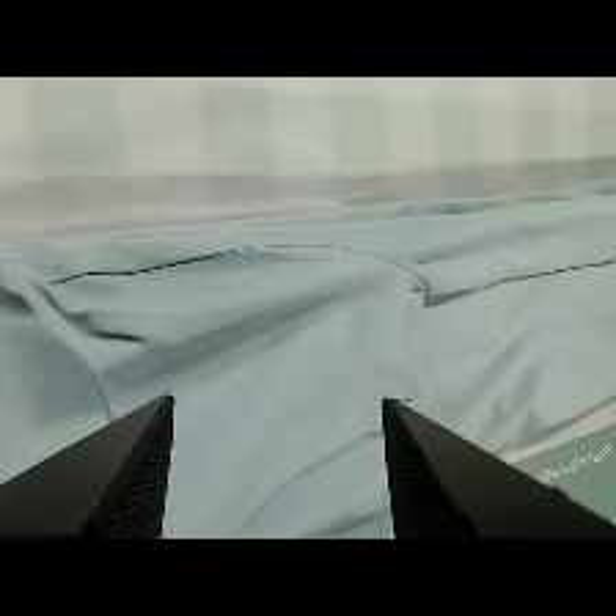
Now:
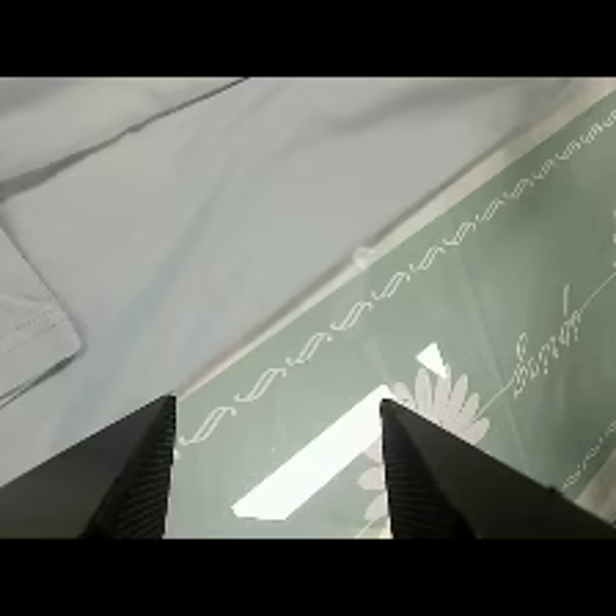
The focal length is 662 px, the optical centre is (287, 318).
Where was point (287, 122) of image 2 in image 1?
[598, 306]
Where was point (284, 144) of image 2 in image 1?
[593, 319]
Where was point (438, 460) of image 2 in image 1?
on the gripper
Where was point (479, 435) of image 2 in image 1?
out of view
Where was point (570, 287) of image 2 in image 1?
out of view
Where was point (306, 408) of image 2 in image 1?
hidden
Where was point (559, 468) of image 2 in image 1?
out of view
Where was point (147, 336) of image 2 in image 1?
[498, 413]
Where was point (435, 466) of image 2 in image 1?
on the gripper
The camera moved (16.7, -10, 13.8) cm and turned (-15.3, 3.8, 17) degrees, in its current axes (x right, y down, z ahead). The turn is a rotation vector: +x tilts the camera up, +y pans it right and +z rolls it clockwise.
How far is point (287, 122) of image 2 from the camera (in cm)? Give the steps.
In image 1: (598, 306)
Lens distortion: small
Without the rotation = (598, 306) rotated by (15.3, -3.8, -17) degrees = (519, 40)
Shift in x = 519 - 287 = 232 px
Pixels from centre = 519 - 287 = 232 px
Depth = (focal length × move right - pixels from centre × move ahead) / shift = (662 × 16.7 - 232 × 13.8) / 232 = (11055.4 - 3201.6) / 232 = 7853.8 / 232 = 33.9 cm
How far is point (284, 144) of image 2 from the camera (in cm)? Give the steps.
In image 1: (593, 319)
Lens distortion: small
Without the rotation = (593, 319) rotated by (15.3, -3.8, -17) degrees = (517, 56)
Shift in x = 517 - 284 = 233 px
Pixels from centre = 517 - 287 = 230 px
Depth = (focal length × move right - pixels from centre × move ahead) / shift = (662 × 16.7 - 230 × 13.8) / 233 = (11055.4 - 3174) / 233 = 7881.4 / 233 = 33.8 cm
